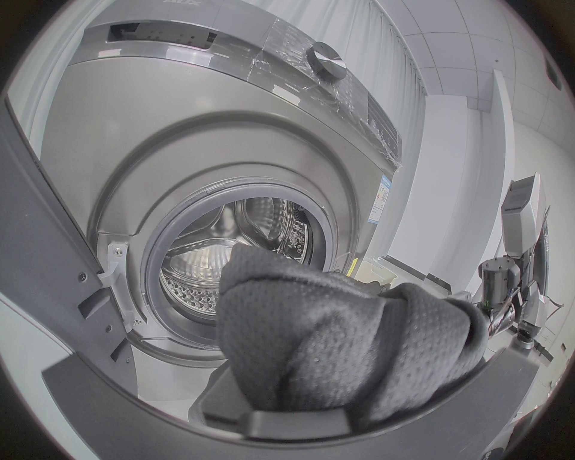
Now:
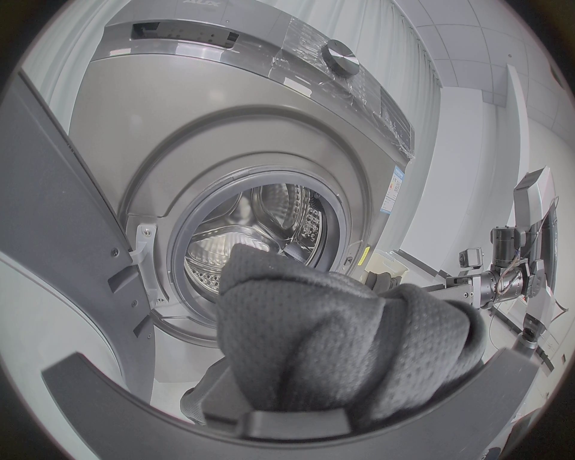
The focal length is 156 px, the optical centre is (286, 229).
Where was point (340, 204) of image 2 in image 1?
[326, 217]
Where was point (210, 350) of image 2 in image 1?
[194, 371]
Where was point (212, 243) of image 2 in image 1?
[195, 256]
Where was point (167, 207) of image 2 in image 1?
[138, 225]
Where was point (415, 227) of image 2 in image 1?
[401, 232]
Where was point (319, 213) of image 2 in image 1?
[304, 225]
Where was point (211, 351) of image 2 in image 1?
[195, 371]
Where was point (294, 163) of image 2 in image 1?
[276, 175]
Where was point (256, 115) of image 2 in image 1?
[234, 122]
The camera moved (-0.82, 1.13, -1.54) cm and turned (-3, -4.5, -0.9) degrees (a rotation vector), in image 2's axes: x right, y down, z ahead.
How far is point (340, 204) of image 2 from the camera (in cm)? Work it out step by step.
Same point in image 1: (326, 217)
Lens distortion: small
With the camera's turn undone = (326, 217) rotated by (3, 4.5, 0.9) degrees = (340, 209)
Disparity in y = 209 - 204 = 5 px, too small to triangulate
Depth ≈ 28.5 cm
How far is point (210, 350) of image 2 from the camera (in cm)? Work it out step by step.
Same point in image 1: (194, 371)
Lens distortion: too large to triangulate
Depth ≈ 28.6 cm
